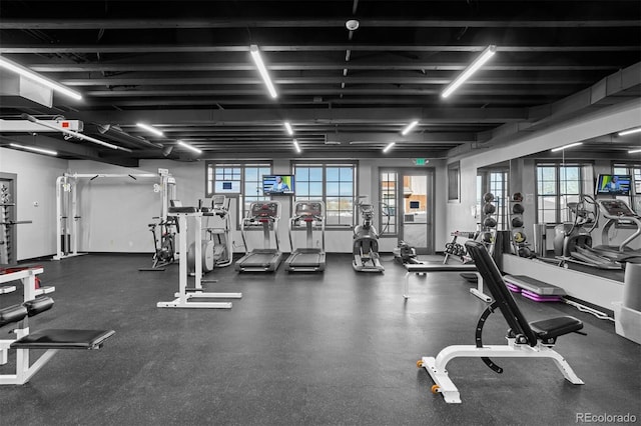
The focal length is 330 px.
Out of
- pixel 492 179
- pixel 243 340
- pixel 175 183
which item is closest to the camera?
pixel 243 340

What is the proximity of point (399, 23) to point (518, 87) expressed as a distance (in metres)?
2.64

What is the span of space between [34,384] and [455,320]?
4076 mm

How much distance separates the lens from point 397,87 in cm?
460

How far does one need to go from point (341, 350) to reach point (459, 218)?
6645mm

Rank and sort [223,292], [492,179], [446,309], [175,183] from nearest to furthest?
[446,309]
[223,292]
[492,179]
[175,183]

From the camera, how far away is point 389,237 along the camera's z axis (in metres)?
9.78

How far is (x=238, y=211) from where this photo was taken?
966 centimetres

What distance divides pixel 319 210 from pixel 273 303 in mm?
3626

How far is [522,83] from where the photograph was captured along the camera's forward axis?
4.25 m

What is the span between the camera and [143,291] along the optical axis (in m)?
5.45

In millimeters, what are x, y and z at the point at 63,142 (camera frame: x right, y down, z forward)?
(-5876, -1615, 7590)

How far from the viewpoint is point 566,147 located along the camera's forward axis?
5227 millimetres

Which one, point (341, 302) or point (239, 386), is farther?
point (341, 302)

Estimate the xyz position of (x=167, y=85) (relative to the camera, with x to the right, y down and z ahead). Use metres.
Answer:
(-2.10, -1.76, 4.57)

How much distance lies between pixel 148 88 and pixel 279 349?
12.8 ft

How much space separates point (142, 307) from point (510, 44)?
540 centimetres

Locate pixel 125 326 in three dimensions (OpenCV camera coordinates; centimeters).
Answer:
(-224, 131, 382)

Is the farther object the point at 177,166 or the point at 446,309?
the point at 177,166

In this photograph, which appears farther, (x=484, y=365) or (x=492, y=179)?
(x=492, y=179)

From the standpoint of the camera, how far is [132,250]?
9656 mm

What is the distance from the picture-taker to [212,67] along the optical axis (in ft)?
12.2

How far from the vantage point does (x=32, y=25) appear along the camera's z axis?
9.46 feet
